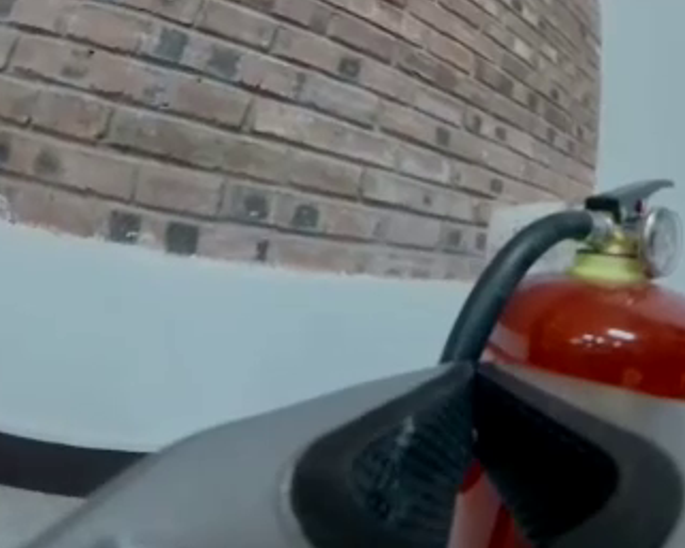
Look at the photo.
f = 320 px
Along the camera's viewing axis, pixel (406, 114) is 18.8 inches out.
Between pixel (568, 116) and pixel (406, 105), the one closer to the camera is pixel (406, 105).
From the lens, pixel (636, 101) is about 21.4 inches away.
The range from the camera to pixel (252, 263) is 17.9 inches.
